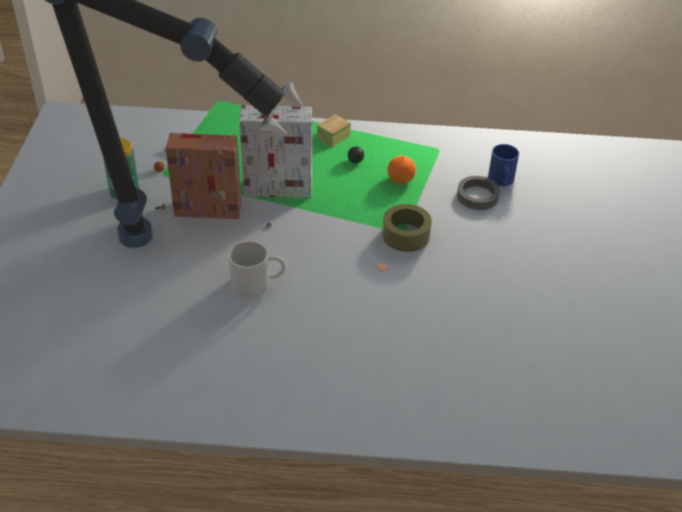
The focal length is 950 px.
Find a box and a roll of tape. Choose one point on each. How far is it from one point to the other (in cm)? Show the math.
Box: at (204, 175), depth ~ 212.2 cm
Roll of tape: at (405, 236), depth ~ 211.1 cm
Difference in the image plane ~ 46.9 cm
Depth difference = 212.2 - 211.1 = 1.1 cm
Total distance = sqrt(difference in the image plane**2 + depth difference**2) = sqrt(46.9**2 + 1.1**2) = 46.9 cm
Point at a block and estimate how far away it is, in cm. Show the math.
Position in the image: (333, 130)
Opposite edges: (319, 139), (348, 121)
Size in pixels = sqrt((348 - 319)**2 + (139 - 121)**2) = 34 px
Actual size ~ 8.7 cm
Depth = focal length * actual size / size in pixels = 950 * 8.7 / 34 = 243.1 cm
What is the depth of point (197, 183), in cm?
214.0
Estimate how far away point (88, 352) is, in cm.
190.6
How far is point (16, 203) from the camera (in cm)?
223.1
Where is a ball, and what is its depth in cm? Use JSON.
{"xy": [355, 154], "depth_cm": 234.0}
